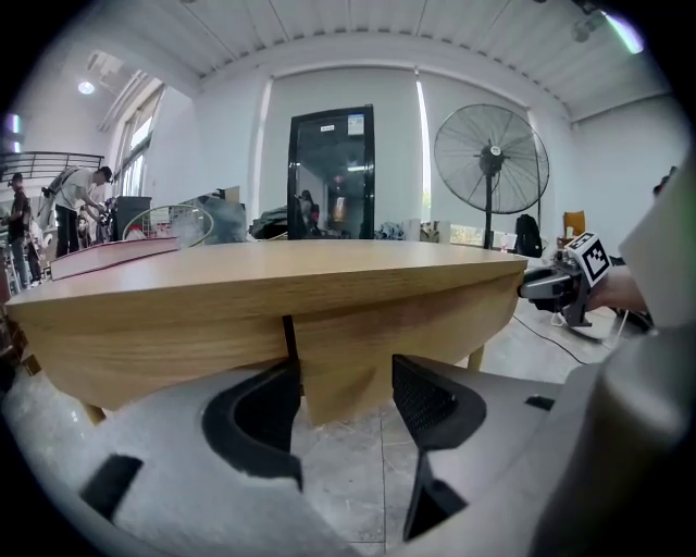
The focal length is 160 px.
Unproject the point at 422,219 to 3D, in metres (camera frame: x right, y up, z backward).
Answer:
(0.761, 0.591, -1.558)

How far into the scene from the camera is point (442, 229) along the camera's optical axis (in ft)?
4.372

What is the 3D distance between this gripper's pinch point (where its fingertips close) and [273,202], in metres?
1.838

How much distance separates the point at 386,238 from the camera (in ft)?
4.464

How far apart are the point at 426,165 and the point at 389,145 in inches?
17.09

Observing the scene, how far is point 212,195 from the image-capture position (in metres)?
1.216

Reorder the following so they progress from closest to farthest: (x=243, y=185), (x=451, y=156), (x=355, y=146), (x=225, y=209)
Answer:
1. (x=355, y=146)
2. (x=451, y=156)
3. (x=225, y=209)
4. (x=243, y=185)

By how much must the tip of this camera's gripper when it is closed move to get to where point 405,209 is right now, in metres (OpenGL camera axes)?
(0.564, 0.734, -1.437)

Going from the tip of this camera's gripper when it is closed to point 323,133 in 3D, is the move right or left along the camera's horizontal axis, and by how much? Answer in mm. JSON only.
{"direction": "left", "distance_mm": 117}

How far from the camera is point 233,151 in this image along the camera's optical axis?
1.268 metres

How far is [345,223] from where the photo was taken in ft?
2.186

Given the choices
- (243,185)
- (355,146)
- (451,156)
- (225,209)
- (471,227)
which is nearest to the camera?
(355,146)

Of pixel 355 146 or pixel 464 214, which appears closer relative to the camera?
pixel 355 146

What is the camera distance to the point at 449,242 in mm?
1352

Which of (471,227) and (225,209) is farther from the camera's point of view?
(471,227)

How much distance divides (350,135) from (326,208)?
0.335m

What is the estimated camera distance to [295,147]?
0.606 meters

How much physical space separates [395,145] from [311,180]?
1.349 m

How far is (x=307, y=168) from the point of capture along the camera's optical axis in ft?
2.056

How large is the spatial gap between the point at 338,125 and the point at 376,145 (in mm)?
1134

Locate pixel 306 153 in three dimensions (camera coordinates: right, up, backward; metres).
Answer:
(-0.186, 0.538, -0.610)

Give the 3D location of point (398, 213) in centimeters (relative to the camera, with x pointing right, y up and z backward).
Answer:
(50.6, 63.5, -156.3)

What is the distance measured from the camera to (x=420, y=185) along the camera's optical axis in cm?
147.2

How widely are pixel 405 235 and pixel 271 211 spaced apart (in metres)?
1.180

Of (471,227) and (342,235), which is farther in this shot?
(471,227)

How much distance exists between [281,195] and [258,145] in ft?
2.188
